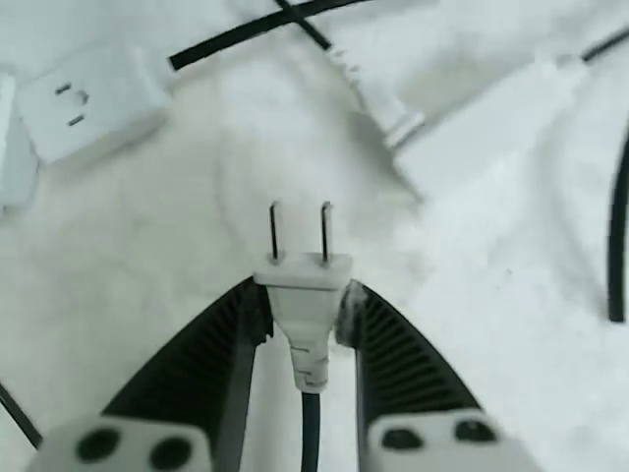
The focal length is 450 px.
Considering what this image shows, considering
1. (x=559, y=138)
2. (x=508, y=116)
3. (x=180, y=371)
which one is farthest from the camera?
(x=559, y=138)

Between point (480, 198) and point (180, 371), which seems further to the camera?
point (480, 198)

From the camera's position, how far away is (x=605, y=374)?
0.153 metres

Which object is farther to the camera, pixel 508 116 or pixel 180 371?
pixel 508 116

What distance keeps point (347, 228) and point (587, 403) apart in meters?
0.103

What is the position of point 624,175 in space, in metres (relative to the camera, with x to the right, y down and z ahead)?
(0.100, -0.017, 0.141)

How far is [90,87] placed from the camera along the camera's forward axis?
160 mm

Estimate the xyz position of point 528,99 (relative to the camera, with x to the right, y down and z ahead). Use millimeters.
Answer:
(60, -36, 124)

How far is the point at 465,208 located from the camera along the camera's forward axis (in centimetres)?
15.7

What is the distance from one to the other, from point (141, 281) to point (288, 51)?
0.356 ft

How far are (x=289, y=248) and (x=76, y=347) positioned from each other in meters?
0.105

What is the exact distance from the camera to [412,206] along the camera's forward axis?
0.161 metres

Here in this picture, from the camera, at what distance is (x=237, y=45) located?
0.553 ft

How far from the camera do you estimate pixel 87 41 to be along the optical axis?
0.185 metres

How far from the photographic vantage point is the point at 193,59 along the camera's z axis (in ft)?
0.537

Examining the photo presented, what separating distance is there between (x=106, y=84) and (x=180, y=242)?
0.064m

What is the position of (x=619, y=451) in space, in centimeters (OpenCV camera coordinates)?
(10.9, 7.8, 15.5)

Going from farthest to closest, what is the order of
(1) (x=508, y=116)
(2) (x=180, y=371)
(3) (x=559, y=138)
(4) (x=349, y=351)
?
1. (4) (x=349, y=351)
2. (3) (x=559, y=138)
3. (1) (x=508, y=116)
4. (2) (x=180, y=371)

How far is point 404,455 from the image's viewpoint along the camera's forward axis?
7.2cm

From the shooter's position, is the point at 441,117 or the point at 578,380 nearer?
the point at 441,117

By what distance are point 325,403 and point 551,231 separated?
103 millimetres

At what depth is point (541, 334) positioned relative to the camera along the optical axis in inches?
6.15

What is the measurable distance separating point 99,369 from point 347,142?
0.141 metres
